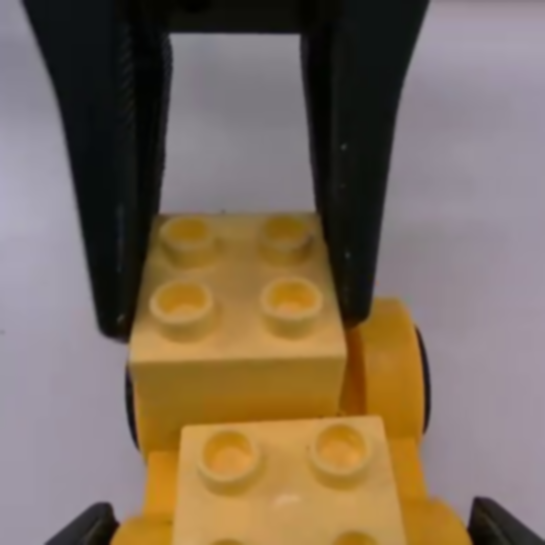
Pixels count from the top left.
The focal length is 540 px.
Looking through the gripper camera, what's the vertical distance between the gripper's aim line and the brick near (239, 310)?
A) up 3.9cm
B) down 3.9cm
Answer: A
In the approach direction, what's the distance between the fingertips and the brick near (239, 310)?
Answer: 0.8cm
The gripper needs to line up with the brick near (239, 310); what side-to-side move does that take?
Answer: Left 0.9cm
